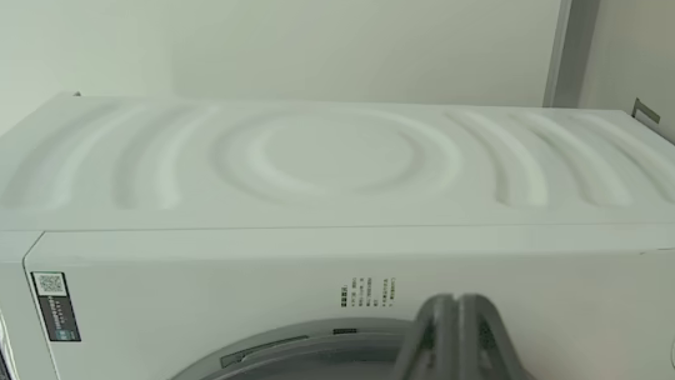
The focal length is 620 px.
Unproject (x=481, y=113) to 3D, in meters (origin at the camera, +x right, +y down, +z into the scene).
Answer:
(0.178, -0.096, 0.761)

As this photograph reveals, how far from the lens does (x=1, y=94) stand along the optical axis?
0.957 m

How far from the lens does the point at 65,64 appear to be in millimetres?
945

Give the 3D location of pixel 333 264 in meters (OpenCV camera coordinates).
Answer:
(-0.004, 0.056, 0.469)

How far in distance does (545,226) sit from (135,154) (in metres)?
0.370

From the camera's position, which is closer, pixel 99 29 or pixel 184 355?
pixel 184 355

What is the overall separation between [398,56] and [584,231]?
0.534m

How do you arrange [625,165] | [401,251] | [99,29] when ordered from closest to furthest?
[401,251]
[625,165]
[99,29]

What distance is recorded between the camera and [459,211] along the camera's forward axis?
1.691 ft

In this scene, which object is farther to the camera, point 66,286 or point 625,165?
point 625,165

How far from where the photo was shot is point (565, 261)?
46.9cm

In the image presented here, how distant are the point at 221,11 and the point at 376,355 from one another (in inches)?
24.49

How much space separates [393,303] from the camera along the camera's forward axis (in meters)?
0.485

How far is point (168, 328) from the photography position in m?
0.491

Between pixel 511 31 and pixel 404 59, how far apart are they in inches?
6.77

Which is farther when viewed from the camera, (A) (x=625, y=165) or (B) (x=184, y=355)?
(A) (x=625, y=165)

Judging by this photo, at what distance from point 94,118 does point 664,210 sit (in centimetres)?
57.5

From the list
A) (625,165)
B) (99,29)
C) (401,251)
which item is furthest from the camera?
(99,29)

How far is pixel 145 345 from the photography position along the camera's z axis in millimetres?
495

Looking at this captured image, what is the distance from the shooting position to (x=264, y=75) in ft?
3.164

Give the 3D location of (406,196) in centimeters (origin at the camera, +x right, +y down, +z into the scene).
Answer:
(6.0, 0.6, 53.7)

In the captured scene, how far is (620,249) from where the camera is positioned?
0.470 meters

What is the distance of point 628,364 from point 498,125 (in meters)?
0.318
